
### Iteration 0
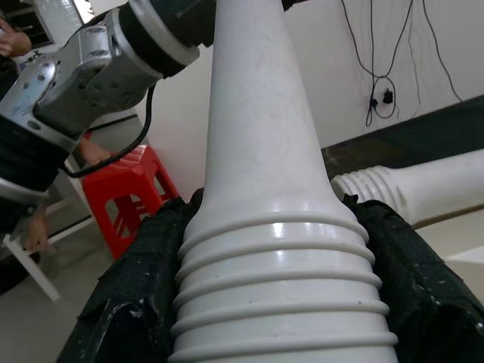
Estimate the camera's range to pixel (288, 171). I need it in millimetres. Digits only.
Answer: 69

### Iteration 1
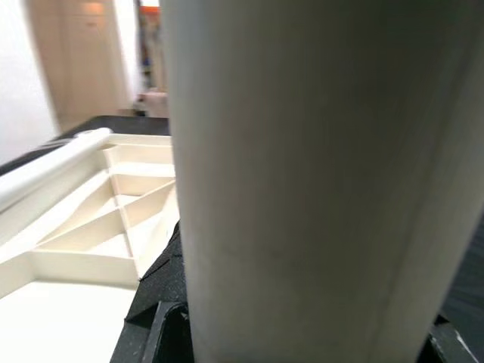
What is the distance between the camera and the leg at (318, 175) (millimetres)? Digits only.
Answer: 46
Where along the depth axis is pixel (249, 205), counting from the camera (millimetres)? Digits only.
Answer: 50
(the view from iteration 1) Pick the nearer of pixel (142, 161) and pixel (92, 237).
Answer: pixel (92, 237)
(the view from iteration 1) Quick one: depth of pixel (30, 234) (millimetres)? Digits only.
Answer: 320
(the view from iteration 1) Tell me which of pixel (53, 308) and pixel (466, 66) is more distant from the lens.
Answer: pixel (53, 308)
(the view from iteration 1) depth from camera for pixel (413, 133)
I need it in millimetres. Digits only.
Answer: 43
